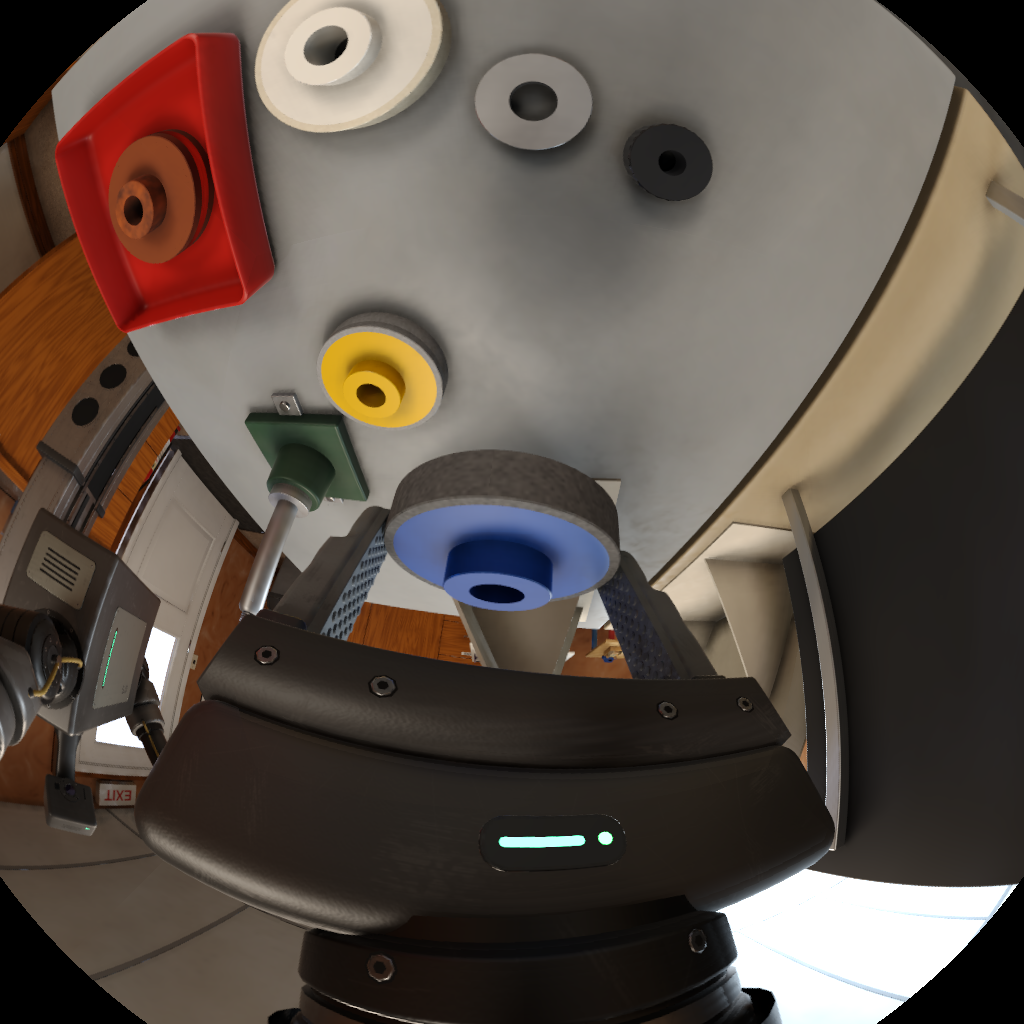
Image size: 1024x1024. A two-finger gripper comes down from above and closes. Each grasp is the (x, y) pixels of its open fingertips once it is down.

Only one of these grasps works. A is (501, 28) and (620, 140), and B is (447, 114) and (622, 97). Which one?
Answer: B

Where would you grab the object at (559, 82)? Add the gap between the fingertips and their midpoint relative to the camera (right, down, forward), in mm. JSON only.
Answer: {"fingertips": [[461, 131], [611, 80]], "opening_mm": 72, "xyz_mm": [10, -178, 94]}

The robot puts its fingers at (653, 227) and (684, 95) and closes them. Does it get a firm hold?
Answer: Yes

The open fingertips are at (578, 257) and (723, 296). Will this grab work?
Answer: No

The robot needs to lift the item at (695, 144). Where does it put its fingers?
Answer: [[648, 213], [678, 106]]

